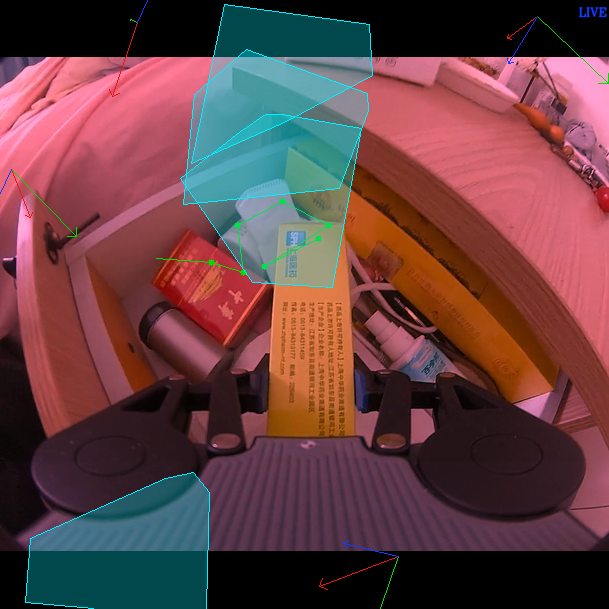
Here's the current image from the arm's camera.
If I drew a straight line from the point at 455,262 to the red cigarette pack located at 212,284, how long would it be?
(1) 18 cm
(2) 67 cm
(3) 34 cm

1

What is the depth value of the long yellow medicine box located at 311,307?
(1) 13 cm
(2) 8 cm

1

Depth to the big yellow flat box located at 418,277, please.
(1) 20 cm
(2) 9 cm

1

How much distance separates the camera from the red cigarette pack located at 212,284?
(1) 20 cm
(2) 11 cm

1

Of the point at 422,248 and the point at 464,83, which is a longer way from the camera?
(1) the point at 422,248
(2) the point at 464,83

2

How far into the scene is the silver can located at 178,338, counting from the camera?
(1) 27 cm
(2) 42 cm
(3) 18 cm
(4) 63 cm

3

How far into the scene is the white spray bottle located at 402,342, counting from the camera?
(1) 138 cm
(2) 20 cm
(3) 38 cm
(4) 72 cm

2

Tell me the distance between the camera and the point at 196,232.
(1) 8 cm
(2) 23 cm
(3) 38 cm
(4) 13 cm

2

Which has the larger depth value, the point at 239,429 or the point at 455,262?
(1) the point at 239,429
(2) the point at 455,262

2

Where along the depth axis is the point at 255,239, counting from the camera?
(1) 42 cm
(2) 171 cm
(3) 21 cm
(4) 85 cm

3

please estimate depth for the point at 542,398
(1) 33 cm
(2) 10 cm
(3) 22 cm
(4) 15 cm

4

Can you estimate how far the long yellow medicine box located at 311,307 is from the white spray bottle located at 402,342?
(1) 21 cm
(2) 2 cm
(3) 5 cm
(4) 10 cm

4

